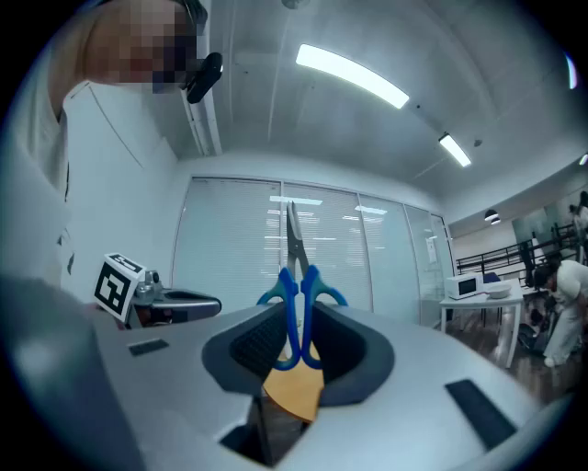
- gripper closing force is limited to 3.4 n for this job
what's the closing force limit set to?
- 3.4 n
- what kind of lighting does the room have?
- bright white ceiling lights
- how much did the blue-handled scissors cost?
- i can't tell the price of the scissors from a photo.
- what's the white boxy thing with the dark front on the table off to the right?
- it looks like a microwave.
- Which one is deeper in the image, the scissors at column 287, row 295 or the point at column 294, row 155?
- The point at column 294, row 155 is more distant.
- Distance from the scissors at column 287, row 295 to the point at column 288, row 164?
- The distance is about 1.87 m.
